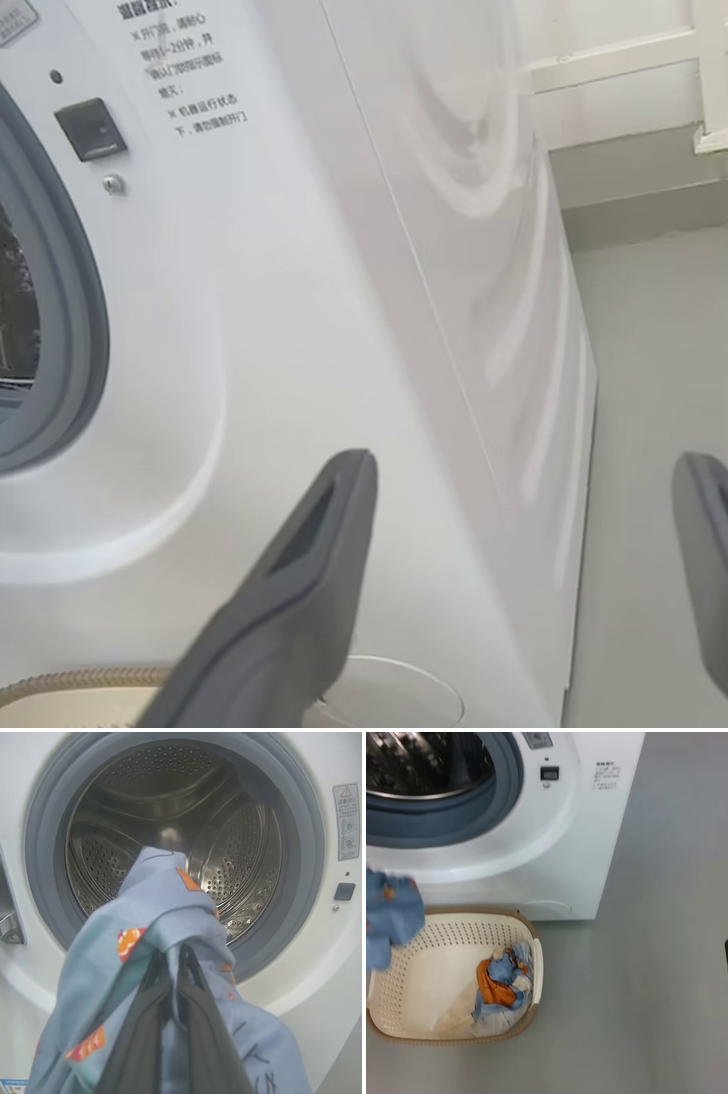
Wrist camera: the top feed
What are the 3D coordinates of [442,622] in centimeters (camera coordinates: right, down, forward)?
(4.4, 14.8, 42.1)

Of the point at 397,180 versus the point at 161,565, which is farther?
the point at 161,565

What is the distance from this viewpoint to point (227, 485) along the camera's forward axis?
397 mm

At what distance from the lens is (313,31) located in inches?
11.32

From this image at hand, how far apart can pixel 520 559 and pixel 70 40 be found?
33.7 cm

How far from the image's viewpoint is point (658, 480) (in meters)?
0.660

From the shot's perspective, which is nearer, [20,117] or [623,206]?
[20,117]

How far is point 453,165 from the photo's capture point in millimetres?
418

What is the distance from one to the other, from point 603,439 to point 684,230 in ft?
1.474

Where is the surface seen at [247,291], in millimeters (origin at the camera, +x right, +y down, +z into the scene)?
(-46, -29, 322)

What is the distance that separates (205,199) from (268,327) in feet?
0.188

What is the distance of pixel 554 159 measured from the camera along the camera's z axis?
1.231 m

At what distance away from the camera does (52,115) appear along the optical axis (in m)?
0.327

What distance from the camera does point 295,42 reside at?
0.912ft

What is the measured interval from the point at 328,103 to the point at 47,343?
0.641 ft

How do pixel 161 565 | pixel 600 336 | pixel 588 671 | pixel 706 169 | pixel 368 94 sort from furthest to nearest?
pixel 706 169 → pixel 600 336 → pixel 588 671 → pixel 161 565 → pixel 368 94

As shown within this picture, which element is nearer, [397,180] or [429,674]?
[397,180]

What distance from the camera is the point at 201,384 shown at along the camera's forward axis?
1.225 ft

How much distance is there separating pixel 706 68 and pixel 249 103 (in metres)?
0.966

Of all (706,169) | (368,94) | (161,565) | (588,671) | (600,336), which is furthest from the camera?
(706,169)

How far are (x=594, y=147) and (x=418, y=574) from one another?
101.9 centimetres

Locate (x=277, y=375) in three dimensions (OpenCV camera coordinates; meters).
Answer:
(-0.037, 0.006, 0.345)

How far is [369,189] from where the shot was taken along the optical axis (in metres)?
0.315
